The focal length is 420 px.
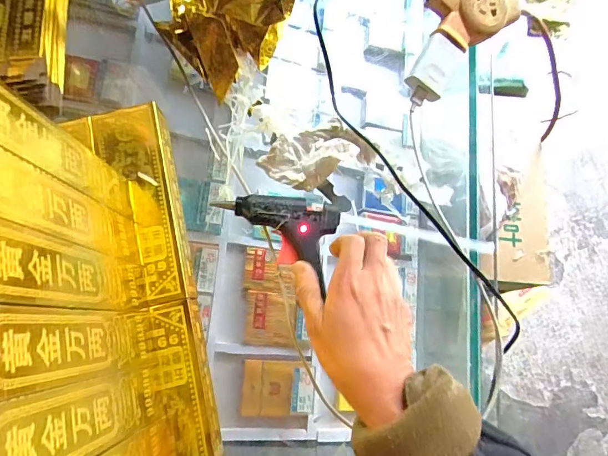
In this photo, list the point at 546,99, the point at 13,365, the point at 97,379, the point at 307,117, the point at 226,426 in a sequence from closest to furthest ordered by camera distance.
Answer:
the point at 13,365 < the point at 97,379 < the point at 226,426 < the point at 307,117 < the point at 546,99

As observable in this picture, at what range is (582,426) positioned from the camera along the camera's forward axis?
3.741ft

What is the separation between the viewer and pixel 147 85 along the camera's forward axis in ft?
1.757

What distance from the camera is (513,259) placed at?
64.7cm

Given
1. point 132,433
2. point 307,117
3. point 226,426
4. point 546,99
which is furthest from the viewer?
point 546,99

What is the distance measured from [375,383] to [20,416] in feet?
0.703

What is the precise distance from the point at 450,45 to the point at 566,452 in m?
1.191

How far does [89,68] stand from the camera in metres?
0.507

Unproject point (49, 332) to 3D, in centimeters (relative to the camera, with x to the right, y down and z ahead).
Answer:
(-13.7, 5.6, 22.4)

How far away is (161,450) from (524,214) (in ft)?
1.967

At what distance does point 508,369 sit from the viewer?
3.795 feet

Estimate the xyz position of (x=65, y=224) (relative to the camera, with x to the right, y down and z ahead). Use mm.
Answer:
(-153, -2, 268)

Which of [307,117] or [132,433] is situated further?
[307,117]

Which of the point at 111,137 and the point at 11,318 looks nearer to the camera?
the point at 11,318

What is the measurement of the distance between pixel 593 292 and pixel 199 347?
1259mm

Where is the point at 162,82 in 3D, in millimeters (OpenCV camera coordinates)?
(-184, -189, 545)

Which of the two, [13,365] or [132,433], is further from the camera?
[132,433]

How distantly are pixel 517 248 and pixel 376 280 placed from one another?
411mm

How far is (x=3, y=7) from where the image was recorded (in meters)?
0.439

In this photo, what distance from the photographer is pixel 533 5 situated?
1.335 meters

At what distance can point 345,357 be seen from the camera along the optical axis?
311 millimetres

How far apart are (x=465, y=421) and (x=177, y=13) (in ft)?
1.486

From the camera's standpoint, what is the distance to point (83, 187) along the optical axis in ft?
0.997
